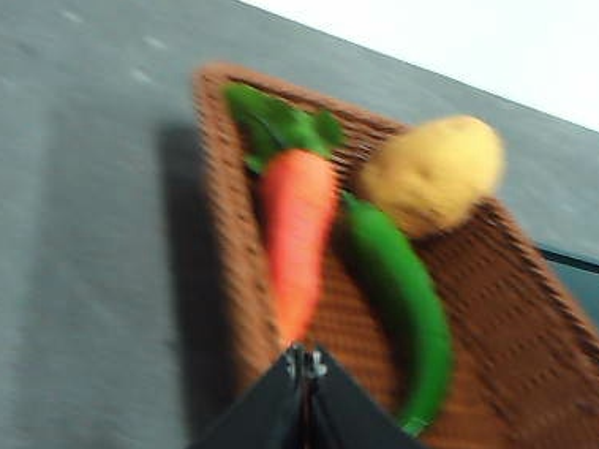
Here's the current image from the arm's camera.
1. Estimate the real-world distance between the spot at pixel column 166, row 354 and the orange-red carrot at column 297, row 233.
Around 8.9 centimetres
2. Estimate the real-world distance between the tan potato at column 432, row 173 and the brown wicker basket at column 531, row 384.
Around 12.7 centimetres
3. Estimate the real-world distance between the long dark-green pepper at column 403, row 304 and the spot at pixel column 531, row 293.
Around 7.5 centimetres
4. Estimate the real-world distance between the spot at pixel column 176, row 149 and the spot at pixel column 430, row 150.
Around 15.5 centimetres
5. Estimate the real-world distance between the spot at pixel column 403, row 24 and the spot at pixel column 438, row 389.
Around 60.8 centimetres
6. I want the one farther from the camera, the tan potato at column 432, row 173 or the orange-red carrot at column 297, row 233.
The tan potato
